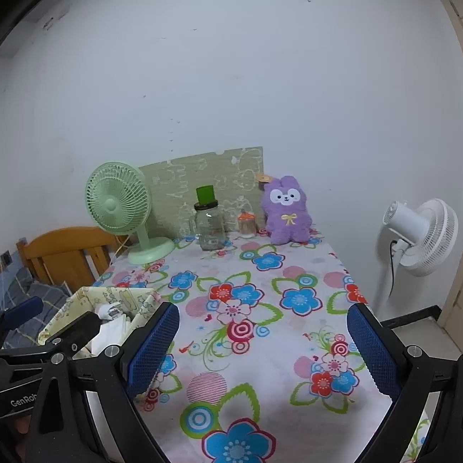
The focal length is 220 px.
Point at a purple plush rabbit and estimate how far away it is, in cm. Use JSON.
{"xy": [289, 220], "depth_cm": 62.4}
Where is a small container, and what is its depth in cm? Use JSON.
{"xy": [207, 225], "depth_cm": 62.2}
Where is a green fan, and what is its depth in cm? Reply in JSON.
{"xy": [118, 199], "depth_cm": 48.3}
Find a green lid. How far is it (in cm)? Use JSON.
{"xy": [206, 193], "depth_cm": 59.5}
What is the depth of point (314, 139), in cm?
66.0
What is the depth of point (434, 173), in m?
0.705
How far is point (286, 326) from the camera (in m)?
0.352
